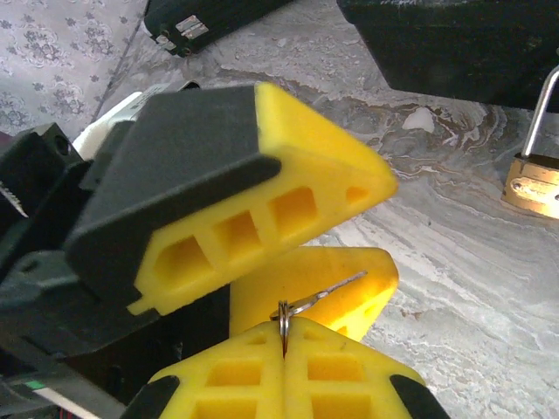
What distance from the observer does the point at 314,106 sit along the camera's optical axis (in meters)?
0.29

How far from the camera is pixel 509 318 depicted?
0.561 ft

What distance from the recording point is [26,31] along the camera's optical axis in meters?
0.51

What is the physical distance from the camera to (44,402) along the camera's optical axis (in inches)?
3.35

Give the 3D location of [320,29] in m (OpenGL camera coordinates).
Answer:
(0.037, 0.167, -0.313)

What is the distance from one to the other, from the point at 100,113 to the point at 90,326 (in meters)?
0.59

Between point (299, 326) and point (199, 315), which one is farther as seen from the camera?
point (199, 315)

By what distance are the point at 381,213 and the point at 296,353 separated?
0.557ft

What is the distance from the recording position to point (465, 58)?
178 millimetres

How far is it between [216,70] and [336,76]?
6.75 inches

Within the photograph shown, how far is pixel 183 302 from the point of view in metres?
0.07

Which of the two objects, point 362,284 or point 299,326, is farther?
point 362,284

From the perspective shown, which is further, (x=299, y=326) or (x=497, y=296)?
(x=497, y=296)

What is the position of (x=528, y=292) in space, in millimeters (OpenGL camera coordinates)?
(125, -42, -170)

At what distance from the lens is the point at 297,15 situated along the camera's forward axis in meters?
0.34

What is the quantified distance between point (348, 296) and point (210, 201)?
0.211 ft

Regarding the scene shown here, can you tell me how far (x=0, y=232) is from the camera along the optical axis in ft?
0.23
